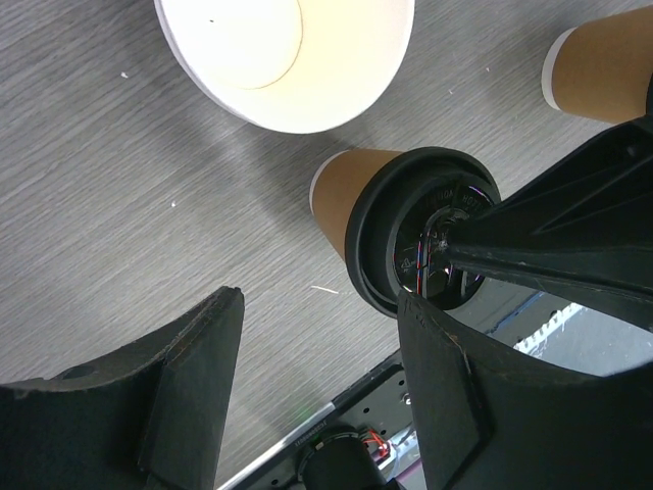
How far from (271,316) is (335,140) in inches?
5.26

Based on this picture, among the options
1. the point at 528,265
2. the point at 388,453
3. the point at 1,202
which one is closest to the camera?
the point at 528,265

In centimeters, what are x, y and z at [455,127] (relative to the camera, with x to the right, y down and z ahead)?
(9.5, -8.9, 29.7)

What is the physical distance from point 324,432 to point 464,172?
0.875 ft

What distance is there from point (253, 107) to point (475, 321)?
1.059 ft

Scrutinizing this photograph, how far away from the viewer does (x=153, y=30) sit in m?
0.20

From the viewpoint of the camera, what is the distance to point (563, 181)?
0.16m

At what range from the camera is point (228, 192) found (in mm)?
249

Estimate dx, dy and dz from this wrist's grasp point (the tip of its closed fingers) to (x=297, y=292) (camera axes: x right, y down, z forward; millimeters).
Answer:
(-19, 15, 147)

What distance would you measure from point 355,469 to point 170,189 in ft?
0.83

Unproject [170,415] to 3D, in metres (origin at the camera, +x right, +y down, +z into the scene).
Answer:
(-0.032, 0.034, 0.081)

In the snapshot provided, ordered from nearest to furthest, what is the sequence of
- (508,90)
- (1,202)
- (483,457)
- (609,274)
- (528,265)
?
(483,457) → (609,274) → (528,265) → (1,202) → (508,90)

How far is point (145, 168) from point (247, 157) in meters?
0.06

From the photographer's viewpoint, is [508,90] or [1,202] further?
[508,90]

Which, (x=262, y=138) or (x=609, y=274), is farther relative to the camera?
(x=262, y=138)

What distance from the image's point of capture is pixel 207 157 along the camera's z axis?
9.35 inches

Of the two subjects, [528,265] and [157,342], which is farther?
[528,265]

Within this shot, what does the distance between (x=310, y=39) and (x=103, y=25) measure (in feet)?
0.34

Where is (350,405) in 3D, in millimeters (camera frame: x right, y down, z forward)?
(21, 142, 357)

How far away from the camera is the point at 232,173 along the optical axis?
0.25 m

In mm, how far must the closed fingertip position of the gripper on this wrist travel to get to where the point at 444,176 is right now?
77

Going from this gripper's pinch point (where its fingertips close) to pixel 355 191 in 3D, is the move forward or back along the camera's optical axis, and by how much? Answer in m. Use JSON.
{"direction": "forward", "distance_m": 0.045}

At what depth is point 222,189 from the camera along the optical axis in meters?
0.25

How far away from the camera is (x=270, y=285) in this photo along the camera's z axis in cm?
28.5

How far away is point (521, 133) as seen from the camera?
0.32 meters

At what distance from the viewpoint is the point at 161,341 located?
0.09 metres

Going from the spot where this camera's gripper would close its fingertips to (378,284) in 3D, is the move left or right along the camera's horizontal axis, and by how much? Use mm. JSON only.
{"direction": "right", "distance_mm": 27}
